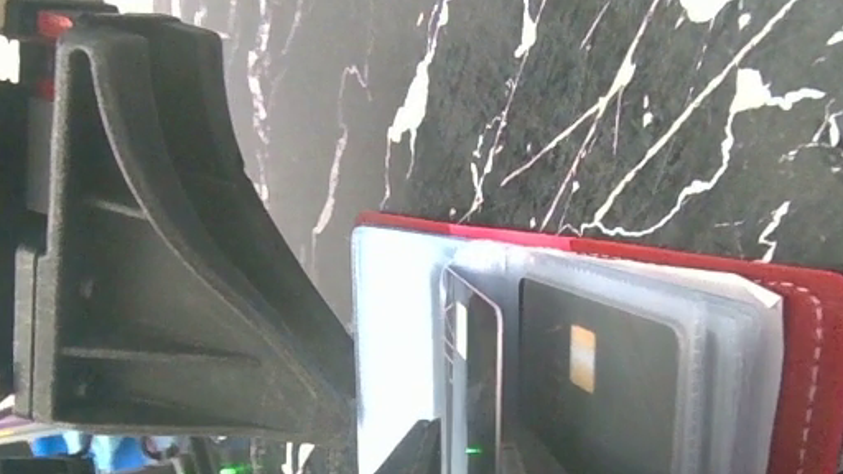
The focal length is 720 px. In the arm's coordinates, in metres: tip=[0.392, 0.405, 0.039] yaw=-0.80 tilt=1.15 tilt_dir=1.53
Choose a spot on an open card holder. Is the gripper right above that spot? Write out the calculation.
Open card holder: pixel (820, 407)
Where the gripper would land: (481, 429)
Gap right in the picture: about 0.070 m
Gap up in the picture: about 0.017 m
Picture right, in the arm's axes = (cos(yaw), sin(yaw)) = (cos(-0.80), sin(-0.80)) = (0.697, -0.717)
Picture up, in the arm's axes = (-sin(yaw), cos(yaw)) = (0.717, 0.697)
Move = gap right * picture right + gap up * picture up = 0.070 * (0.697, -0.717) + 0.017 * (0.717, 0.697) = (0.061, -0.038) m
Target = tip + move = (0.392, 0.405) + (0.061, -0.038) = (0.453, 0.367) m
Distance to move = sqrt(0.061^2 + (-0.038)^2) = 0.072 m
Lined up (within 0.02 m)? 0.072 >= 0.02, so no
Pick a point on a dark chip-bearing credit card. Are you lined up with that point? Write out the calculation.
Dark chip-bearing credit card: pixel (476, 357)
Where the gripper would land: (481, 429)
Gap right in the picture: about -0.002 m
Gap up in the picture: about 0.015 m
Picture right, in the arm's axes = (cos(yaw), sin(yaw)) = (cos(-0.80), sin(-0.80)) = (0.697, -0.717)
Picture up, in the arm's axes = (-sin(yaw), cos(yaw)) = (0.717, 0.697)
Move = gap right * picture right + gap up * picture up = -0.002 * (0.697, -0.717) + 0.015 * (0.717, 0.697) = (0.009, 0.012) m
Target = tip + move = (0.392, 0.405) + (0.009, 0.012) = (0.401, 0.417) m
Distance to move = sqrt(0.009^2 + 0.012^2) = 0.015 m
Lined up (within 0.02 m)? 0.015 < 0.02, so yes
